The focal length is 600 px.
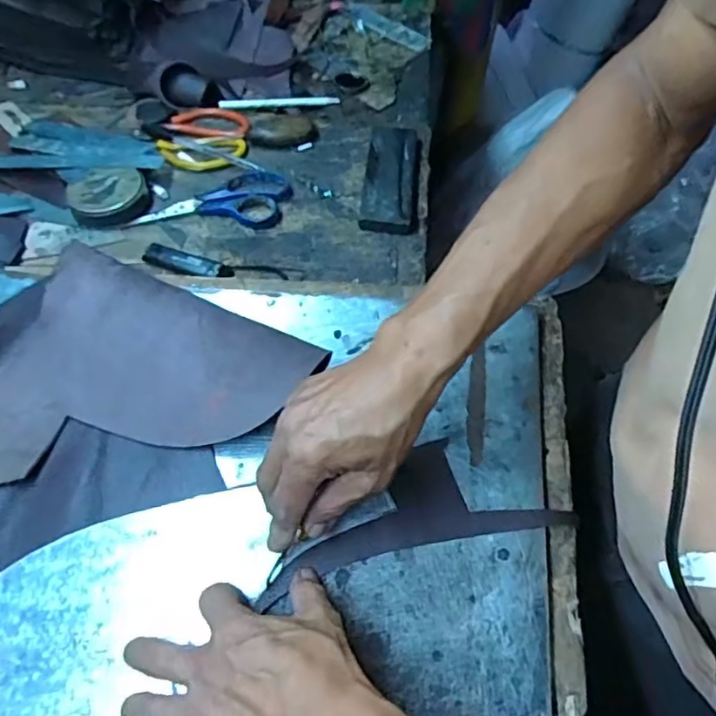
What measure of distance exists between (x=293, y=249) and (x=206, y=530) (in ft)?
0.932

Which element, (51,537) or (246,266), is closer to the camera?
(51,537)

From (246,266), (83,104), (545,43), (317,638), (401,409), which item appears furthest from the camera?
(545,43)

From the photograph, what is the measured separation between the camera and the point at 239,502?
1.402 ft

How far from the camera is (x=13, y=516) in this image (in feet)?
1.404

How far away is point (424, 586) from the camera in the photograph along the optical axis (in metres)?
0.398

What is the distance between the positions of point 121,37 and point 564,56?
5.149 ft

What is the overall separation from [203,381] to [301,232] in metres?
0.223

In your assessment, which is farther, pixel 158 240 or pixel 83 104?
pixel 83 104

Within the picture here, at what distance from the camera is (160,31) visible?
29.14 inches

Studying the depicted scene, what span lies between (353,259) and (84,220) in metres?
0.271

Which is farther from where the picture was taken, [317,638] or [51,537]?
[51,537]

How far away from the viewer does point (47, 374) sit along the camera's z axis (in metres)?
0.469

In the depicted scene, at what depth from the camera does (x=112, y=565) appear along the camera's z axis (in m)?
0.407

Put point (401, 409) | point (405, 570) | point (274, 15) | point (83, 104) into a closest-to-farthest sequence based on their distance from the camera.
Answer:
point (401, 409) → point (405, 570) → point (83, 104) → point (274, 15)

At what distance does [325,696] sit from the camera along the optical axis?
275 mm

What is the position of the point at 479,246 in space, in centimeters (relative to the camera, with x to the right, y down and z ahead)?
(7.3, -6.7, 36.4)

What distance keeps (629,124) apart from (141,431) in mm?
385

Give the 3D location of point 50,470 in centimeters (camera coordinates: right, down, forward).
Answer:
(-22.8, 8.4, 44.6)

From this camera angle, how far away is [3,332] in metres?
0.508

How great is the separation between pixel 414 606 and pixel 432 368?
0.161m

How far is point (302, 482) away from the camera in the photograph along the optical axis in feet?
1.149

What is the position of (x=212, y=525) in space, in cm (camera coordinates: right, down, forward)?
(-10.2, 11.7, 42.2)
